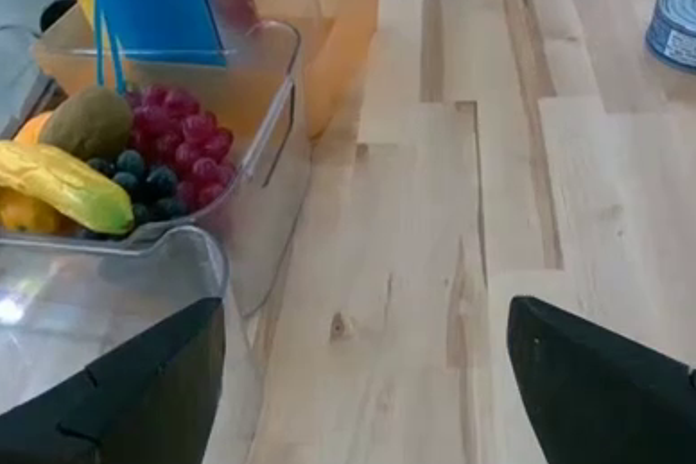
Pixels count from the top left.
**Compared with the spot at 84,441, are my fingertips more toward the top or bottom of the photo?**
The fingertips are nearer the top of the photo than the spot at 84,441.

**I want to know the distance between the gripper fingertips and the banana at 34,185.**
The distance separating the banana at 34,185 from the fingertips is 0.258 m.

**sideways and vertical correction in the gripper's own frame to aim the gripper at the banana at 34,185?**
The in-plane displacement from the gripper axis to the banana at 34,185 amounts to 0.161 m to the left and 0.034 m down.

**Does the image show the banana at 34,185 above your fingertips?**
Yes.

